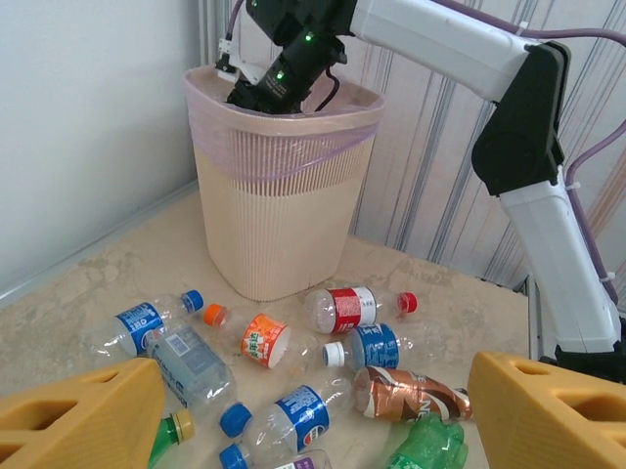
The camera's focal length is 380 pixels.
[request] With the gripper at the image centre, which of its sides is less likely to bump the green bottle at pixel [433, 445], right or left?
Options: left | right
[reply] left
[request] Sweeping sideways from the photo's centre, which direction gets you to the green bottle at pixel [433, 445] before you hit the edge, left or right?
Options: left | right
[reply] right
